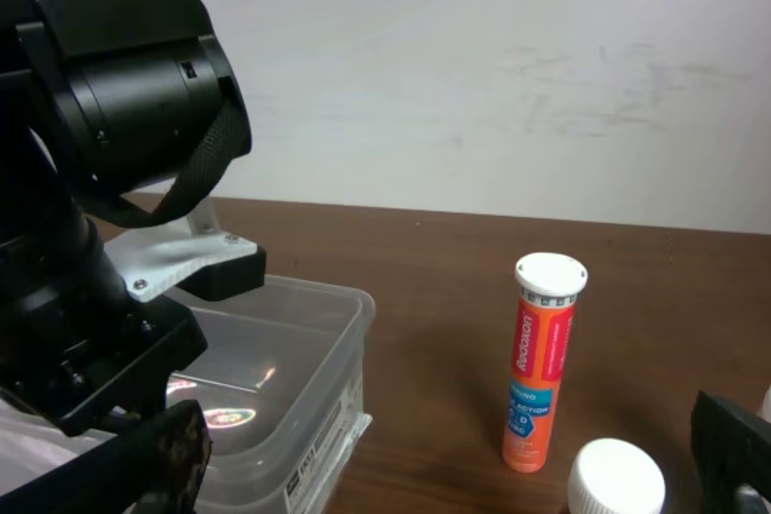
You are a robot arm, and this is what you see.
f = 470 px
<question>Give me the fingertip distance to the container at (551, 276). (Unit: inches) Just the number.</question>
<answer>5.5</answer>
<question>Estimate how far the white cap at (614, 479) sits to the left or right of the gripper tips. (Unit: inches) Just the number. Positive means right.</question>
<answer>2.4</answer>
<question>In the image, to point at the white cap at (614, 479), up or down for the end effector?</question>
<answer>down</answer>
<question>What's the z-distance of the white cap at (614, 479) from the camera, in inches? Just the number.</question>
<answer>5.9</answer>
